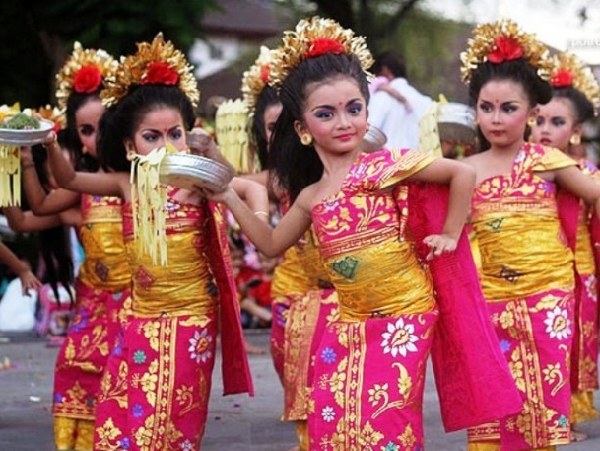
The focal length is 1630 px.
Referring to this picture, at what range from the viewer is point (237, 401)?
9.70 m

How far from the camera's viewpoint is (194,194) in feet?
21.0

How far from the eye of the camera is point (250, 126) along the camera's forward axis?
346 inches

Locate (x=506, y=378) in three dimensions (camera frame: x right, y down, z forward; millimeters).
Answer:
(720, 531, 5674)

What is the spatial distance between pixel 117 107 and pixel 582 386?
281cm

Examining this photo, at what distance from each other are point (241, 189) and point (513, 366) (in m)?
1.33

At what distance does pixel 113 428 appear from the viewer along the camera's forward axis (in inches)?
254

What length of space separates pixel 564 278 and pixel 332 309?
3.63ft

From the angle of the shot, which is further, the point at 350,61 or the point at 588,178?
the point at 588,178

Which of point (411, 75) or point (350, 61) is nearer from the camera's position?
point (350, 61)

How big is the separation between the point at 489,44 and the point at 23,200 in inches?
148

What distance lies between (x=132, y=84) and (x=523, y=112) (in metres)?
1.65

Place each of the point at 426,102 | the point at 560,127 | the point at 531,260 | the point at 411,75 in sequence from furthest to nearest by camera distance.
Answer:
the point at 411,75
the point at 426,102
the point at 560,127
the point at 531,260

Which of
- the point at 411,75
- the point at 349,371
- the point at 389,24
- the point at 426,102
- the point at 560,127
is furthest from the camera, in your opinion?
the point at 411,75

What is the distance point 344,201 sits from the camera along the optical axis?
220 inches

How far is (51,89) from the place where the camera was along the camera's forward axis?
1554cm

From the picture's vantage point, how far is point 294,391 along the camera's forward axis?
7.60 m

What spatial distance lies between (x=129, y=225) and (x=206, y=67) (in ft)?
132

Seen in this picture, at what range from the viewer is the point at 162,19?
41.2 feet

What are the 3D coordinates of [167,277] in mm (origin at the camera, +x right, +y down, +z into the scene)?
(-516, 204, 6380)

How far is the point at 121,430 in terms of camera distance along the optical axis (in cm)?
643

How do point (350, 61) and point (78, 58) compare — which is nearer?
point (350, 61)

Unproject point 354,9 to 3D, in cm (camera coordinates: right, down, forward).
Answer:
(68, -271, 2050)
